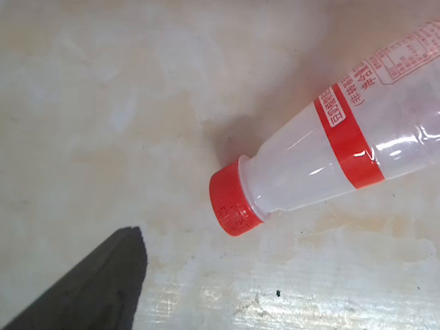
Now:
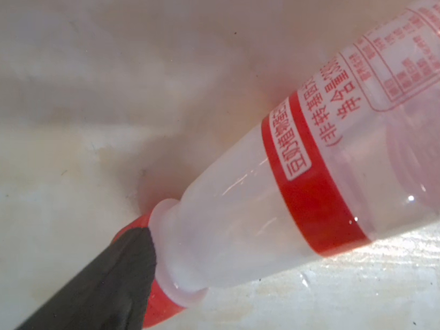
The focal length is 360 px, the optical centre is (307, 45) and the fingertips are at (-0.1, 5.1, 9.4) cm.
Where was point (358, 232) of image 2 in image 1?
[377, 168]
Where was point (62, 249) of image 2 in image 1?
[171, 188]
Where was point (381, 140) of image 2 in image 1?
[387, 103]
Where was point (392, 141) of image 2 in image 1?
[393, 103]
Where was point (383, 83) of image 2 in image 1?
[388, 69]
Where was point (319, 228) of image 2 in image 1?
[352, 163]
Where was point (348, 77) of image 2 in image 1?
[368, 68]
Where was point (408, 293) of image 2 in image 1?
[414, 259]
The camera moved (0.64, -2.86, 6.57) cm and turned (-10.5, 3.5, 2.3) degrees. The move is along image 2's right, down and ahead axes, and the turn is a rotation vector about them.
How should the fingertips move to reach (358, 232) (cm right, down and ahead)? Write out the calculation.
In image 1: (377, 168)
Lens distortion: small
Without the rotation = (377, 168) rotated by (10.5, -3.5, -2.3) degrees = (355, 95)
Disparity in y = 95 - 232 = -137 px
Pixels from centre = 95 - 45 = 50 px
Depth = (focal length · move down - pixels from centre · move ahead) / disparity = (360 · (-2.86) - 50 · 6.57) / (-137) = (-1029.6 - 328.5) / (-137) = -1358.1 / (-137) = 9.9 cm
Right of the camera ≈ 1.4 cm
Down from the camera ≈ 4.8 cm
From the fingertips = (right, down, depth) - fingertips = (1.4, 4.8, 9.9) - (-0.1, 5.1, 9.4) = (1.5, -0.3, 0.5) cm
If I closed now, would that point be between the fingertips? maybe
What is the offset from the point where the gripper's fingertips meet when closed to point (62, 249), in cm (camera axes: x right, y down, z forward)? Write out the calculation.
In image 1: (171, 188)
Lens distortion: small
Without the rotation = (171, 188) rotated by (10.5, -3.5, -2.3) degrees = (158, 124)
Disparity in y = 124 - 249 = -125 px
Pixels from centre = 124 - 45 = 79 px
Depth = (focal length · move down - pixels from centre · move ahead) / disparity = (360 · (-2.86) - 79 · 6.57) / (-125) = (-1029.6 - 519.03) / (-125) = -1548.63 / (-125) = 12.4 cm
Right of the camera ≈ -8.5 cm
Down from the camera ≈ 6.6 cm
From the fingertips = (right, down, depth) - fingertips = (-8.5, 6.6, 12.4) - (-0.1, 5.1, 9.4) = (-8.4, 1.5, 3.0) cm
If I closed now, would that point be between the fingertips? no
